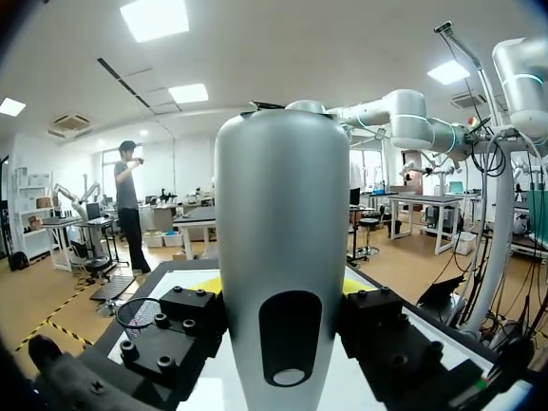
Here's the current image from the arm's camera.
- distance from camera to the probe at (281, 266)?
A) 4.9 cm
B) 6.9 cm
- B
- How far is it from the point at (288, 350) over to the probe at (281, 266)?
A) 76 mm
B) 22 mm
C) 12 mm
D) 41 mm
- D
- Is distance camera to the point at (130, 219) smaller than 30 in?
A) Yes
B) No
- B
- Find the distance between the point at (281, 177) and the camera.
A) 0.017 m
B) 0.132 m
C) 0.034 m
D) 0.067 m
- D
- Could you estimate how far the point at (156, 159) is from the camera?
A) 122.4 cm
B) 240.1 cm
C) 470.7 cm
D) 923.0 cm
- C
